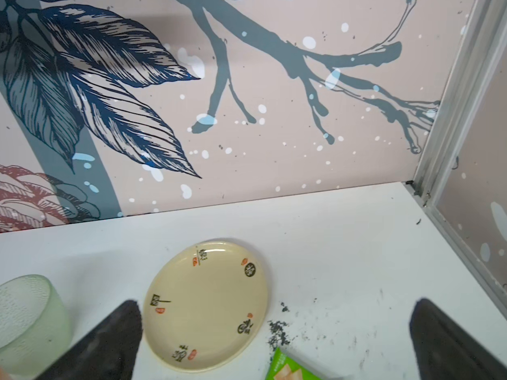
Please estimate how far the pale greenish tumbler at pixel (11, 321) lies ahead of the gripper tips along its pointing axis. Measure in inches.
In the pointing direction, the distance still to close between the jaws and the pale greenish tumbler at pixel (11, 321) is 4.9 in.
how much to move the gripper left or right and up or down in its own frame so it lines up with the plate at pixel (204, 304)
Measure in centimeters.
The alignment correction needed for the plate at pixel (204, 304) in the end effector's frame is 8.9 cm to the left and 22.6 cm down.
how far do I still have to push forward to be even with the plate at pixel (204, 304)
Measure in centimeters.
The forward distance from the fingertips along the gripper's pointing direction to the plate at pixel (204, 304) is 16.8 cm.
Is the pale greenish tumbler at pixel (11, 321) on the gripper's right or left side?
To line up with the pale greenish tumbler at pixel (11, 321), the gripper must shift left.
